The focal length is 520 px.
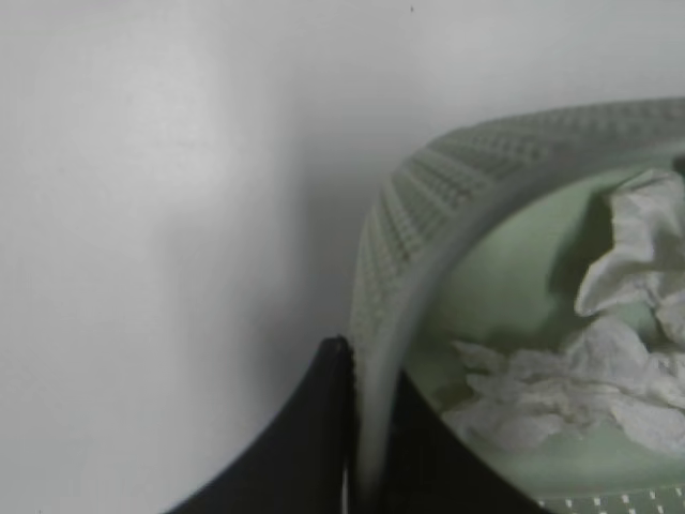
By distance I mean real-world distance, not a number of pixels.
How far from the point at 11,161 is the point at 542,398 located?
0.220m

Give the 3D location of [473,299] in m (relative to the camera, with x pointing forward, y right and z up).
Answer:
(0.197, 0.049, -0.022)

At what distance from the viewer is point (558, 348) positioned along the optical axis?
20.0 centimetres

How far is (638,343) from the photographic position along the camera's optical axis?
0.192m

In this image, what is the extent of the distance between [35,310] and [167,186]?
2.92 inches

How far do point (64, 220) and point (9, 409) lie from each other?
0.285 ft

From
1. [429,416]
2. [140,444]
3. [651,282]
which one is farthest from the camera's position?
[140,444]

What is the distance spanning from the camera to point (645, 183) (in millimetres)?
184

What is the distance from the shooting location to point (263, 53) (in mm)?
210

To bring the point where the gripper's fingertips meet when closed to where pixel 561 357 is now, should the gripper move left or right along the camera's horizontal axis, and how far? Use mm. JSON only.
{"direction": "right", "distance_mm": 78}

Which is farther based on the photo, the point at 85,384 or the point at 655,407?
the point at 85,384

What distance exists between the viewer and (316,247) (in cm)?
23.1

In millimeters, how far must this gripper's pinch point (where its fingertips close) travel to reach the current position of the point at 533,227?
106

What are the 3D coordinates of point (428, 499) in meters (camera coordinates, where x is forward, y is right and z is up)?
(0.064, 0.010, -0.031)

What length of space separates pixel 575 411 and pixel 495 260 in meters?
0.063

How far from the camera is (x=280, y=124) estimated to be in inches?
8.57

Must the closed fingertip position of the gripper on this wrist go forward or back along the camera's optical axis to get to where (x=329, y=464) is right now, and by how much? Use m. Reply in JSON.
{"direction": "back", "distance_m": 0.048}

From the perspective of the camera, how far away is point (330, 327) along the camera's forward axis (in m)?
0.241

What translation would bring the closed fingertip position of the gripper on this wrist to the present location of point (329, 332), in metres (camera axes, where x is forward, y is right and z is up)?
(0.121, -0.008, -0.011)

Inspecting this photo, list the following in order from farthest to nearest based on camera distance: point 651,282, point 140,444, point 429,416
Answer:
point 140,444, point 651,282, point 429,416

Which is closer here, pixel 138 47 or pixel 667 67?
pixel 138 47

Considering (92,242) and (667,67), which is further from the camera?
(667,67)

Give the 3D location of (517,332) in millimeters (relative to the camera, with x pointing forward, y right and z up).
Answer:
(200, 66, -35)

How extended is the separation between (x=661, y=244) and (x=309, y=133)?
5.45 inches

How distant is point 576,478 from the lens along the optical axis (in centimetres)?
20.0

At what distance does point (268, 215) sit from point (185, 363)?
75mm

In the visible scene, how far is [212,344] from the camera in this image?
23.4 centimetres
